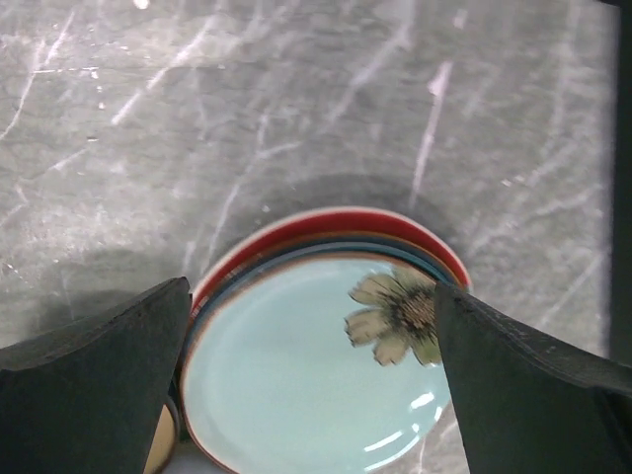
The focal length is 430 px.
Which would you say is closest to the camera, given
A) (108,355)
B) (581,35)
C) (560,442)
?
(560,442)

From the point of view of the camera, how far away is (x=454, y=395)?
0.124m

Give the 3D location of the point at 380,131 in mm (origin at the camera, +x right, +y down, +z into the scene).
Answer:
(42, -68, 274)

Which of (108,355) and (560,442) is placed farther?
(108,355)

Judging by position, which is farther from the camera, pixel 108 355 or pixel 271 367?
pixel 271 367

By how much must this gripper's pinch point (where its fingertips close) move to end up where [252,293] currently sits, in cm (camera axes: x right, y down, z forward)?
(-3.5, 1.5, 10.0)

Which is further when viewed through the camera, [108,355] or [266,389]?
[266,389]

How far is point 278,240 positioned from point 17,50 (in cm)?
16.9

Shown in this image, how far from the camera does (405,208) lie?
300 mm

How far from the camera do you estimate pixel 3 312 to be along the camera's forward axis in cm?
28.2

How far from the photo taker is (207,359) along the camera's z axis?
0.266 m

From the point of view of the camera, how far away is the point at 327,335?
0.945 ft

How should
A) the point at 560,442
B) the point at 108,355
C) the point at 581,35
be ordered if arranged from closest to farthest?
the point at 560,442 → the point at 108,355 → the point at 581,35

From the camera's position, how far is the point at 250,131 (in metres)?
0.260

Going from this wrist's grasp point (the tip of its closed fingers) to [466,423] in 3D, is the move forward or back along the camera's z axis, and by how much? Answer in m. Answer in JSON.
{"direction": "back", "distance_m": 0.036}

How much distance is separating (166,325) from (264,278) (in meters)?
0.117

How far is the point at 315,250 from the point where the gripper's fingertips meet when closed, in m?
0.101

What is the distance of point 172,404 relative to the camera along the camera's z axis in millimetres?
262

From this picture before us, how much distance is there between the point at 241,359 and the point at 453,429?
0.249 metres

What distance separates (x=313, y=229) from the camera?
25.9 cm

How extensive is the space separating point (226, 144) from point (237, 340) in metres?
0.122

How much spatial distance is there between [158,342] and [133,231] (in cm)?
16.9

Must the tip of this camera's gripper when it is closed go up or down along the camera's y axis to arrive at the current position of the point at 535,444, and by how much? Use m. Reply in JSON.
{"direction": "down", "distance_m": 0.019}

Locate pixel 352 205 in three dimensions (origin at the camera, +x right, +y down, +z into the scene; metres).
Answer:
(0.025, -0.021, 0.292)

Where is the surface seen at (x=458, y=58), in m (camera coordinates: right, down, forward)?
(0.089, -0.111, 0.262)

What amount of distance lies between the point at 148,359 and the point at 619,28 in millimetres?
329

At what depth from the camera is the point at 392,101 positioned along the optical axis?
0.267 m
